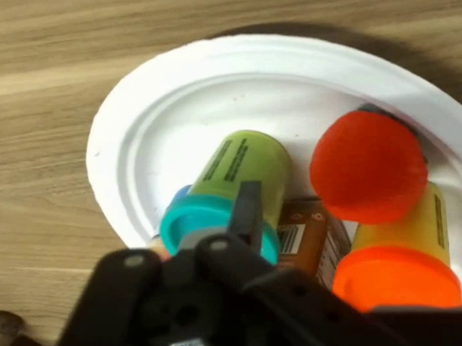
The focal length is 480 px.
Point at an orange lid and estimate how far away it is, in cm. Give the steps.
Location: (387, 275)
Edge pixels: (334, 280), (455, 275)
Size in pixels = sqrt((455 - 334)**2 + (280 - 275)**2) = 121 px
Real size ~ 4.5 cm
Depth = focal length * real size / size in pixels = 480 * 4.5 / 121 = 17.9 cm
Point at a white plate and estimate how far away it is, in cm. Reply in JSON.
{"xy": [213, 92], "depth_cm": 21.7}
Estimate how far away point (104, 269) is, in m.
0.105
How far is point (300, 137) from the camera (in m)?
0.224
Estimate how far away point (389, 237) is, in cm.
18.4
